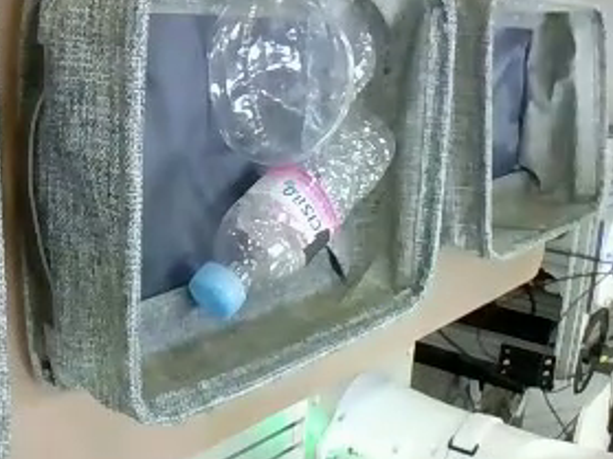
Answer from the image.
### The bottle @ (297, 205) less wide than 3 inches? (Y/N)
Y

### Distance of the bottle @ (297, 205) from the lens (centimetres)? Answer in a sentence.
The camera is separated from the bottle @ (297, 205) by 45.3 centimetres.

